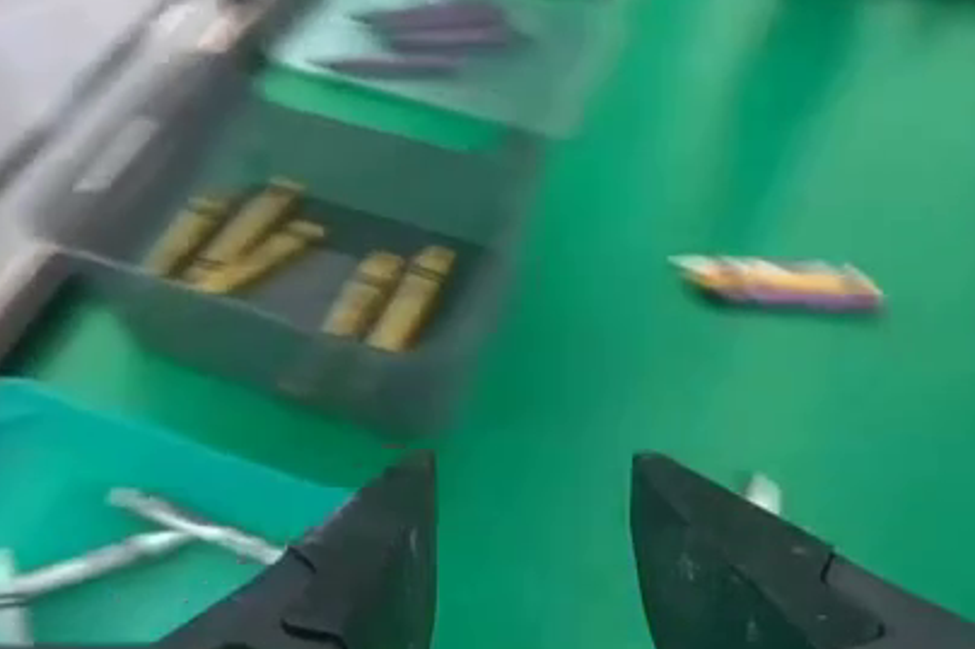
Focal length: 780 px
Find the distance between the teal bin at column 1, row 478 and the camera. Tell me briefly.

It's 32.5 centimetres away.

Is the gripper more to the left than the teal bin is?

no

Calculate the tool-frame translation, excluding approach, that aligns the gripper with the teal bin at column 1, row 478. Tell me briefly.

Go 20.5 centimetres left and 10.6 centimetres down.

